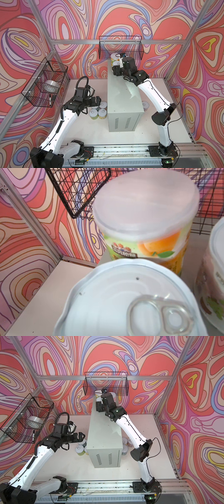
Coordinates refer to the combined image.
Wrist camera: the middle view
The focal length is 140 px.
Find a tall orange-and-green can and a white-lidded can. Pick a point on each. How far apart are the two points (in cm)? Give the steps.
Tall orange-and-green can: pixel (146, 218), depth ~ 8.6 cm
White-lidded can: pixel (128, 326), depth ~ 7.2 cm
Offset in the image plane ~ 5.7 cm
Depth offset = 8.6 - 7.2 = 1.4 cm
Distance = sqrt(offset in the image plane**2 + depth offset**2) = sqrt(5.7**2 + 1.4**2) = 5.9 cm
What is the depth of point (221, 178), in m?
0.279
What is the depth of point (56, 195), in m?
0.477
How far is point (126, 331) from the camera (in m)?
0.072
